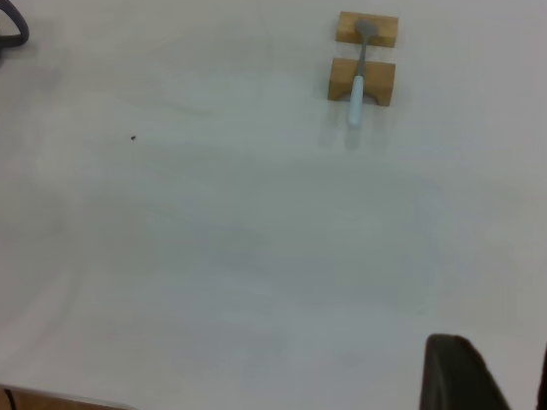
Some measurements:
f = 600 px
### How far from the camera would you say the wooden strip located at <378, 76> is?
Roughly 23.1 inches

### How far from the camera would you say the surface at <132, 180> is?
Roughly 22.0 inches

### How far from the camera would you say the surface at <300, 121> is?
Roughly 23.3 inches

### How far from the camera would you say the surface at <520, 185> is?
Roughly 21.9 inches

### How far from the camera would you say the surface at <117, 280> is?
Roughly 20.0 inches

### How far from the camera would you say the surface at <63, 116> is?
Roughly 23.4 inches

